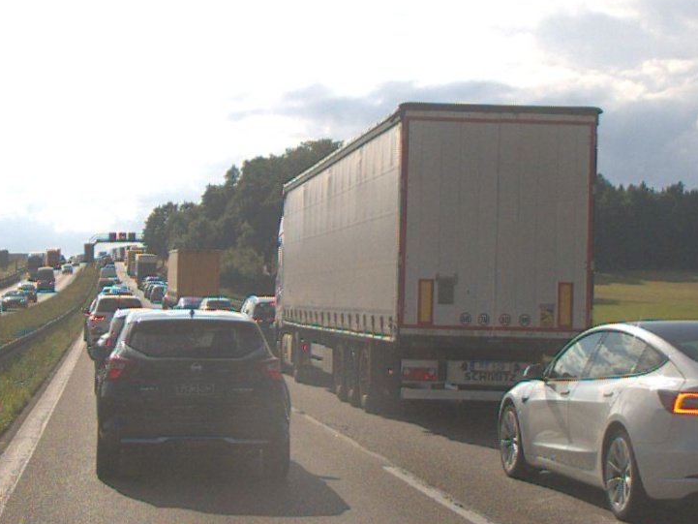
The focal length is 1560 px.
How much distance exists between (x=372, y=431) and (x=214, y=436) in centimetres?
650

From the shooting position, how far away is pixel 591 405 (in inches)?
504

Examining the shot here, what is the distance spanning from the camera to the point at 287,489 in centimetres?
1316

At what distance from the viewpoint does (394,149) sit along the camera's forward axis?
20.5 metres

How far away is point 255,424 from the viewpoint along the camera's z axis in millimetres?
13461

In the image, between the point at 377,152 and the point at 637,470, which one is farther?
the point at 377,152

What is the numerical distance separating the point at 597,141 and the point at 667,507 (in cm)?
981

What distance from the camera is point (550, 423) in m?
13.9

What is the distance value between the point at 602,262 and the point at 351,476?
750 cm

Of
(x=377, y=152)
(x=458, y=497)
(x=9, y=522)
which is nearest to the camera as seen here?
(x=9, y=522)

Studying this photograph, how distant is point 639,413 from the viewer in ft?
38.4

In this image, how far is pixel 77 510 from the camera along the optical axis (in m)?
11.5

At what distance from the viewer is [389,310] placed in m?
21.3

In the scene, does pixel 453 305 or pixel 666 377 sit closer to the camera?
pixel 666 377

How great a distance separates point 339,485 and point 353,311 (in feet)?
35.5

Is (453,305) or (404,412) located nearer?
(453,305)

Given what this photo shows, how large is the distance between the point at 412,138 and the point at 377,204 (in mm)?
2038

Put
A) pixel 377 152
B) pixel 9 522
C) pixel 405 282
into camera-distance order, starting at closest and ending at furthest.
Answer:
pixel 9 522, pixel 405 282, pixel 377 152

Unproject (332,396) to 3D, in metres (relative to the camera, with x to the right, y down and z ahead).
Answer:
(-0.28, 2.18, 26.57)

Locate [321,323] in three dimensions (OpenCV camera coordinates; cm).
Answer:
(-49, 105, 2815)

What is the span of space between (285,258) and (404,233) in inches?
586

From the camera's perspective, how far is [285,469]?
13.8 meters

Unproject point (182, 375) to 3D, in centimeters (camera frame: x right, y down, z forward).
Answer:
(-143, 93, 1342)
